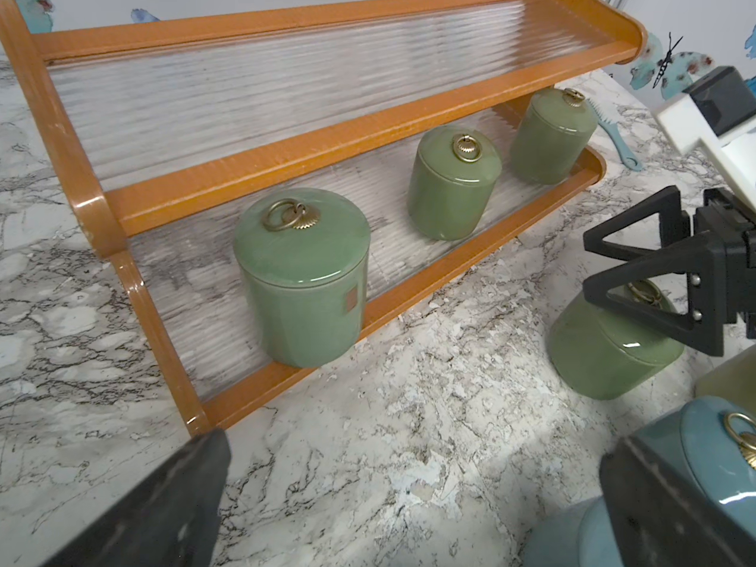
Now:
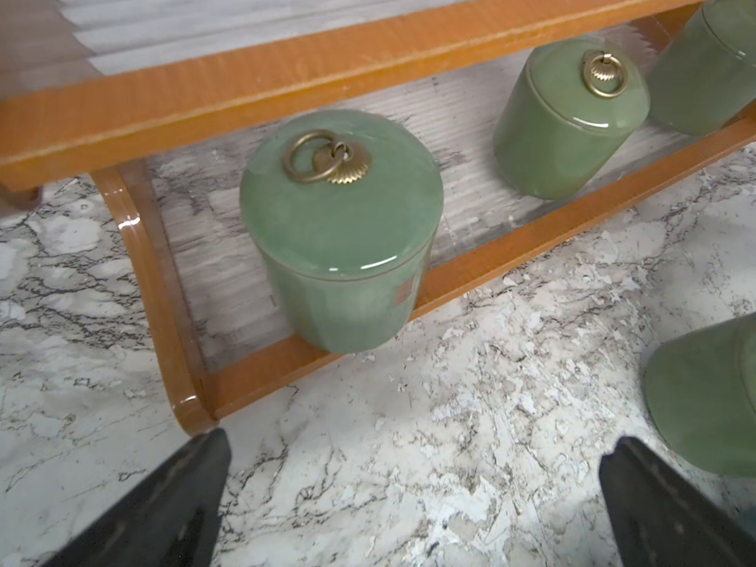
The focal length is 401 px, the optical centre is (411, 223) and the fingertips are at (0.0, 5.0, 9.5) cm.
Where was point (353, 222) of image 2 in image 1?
[311, 251]
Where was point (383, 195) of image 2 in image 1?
[329, 234]
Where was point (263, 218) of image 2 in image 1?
[252, 257]
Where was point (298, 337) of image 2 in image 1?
[275, 362]
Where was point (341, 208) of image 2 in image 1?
[303, 244]
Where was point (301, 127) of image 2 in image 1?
[271, 200]
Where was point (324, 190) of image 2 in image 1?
[291, 234]
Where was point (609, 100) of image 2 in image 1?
[473, 163]
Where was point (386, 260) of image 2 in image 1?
[336, 272]
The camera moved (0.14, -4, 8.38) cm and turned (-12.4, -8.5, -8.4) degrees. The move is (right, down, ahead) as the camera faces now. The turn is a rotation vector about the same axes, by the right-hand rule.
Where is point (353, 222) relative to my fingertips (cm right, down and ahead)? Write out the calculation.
In image 1: (311, 251)
Lens distortion: small
Without the rotation = (311, 251) rotated by (12.4, 8.5, 8.4) degrees = (375, 154)
Parallax in y = 154 - 222 = -68 px
Pixels from centre = 154 - 223 = -69 px
Depth = (focal length * move down - pixels from centre * move ahead) / parallax = (401 * (-4) - (-69) * 8.38) / (-68) = (-1604 - (-578.22)) / (-68) = -1025.78 / (-68) = 15.1 cm
Right of the camera = (x - centre x) * depth / focal length = (353 - 411) * 15.1 / 401 = -2.2 cm
Down from the camera = (y - centre y) * depth / focal length = (222 - 223) * 15.1 / 401 = 0.0 cm
Offset = (right, down, depth) - fingertips = (-2.2, 0.0, 15.1) - (0.0, 5.0, 9.5) = (-2.2, -5.0, 5.6) cm
Between the fingers? no
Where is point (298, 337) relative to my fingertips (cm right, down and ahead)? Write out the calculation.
In image 1: (275, 362)
Lens distortion: small
Without the rotation = (275, 362) rotated by (12.4, 8.5, 8.4) degrees = (332, 252)
Parallax in y = 252 - 337 = -85 px
Pixels from centre = 252 - 223 = 29 px
Depth = (focal length * move down - pixels from centre * move ahead) / parallax = (401 * (-4) - 29 * 8.38) / (-85) = (-1604 - 243.02) / (-85) = -1847.02 / (-85) = 21.7 cm
Right of the camera: about -6.1 cm
Down from the camera: about 5.8 cm
Offset = (right, down, depth) - fingertips = (-6.1, 5.8, 21.7) - (0.0, 5.0, 9.5) = (-6.1, 0.8, 12.2) cm
Between the fingers? no
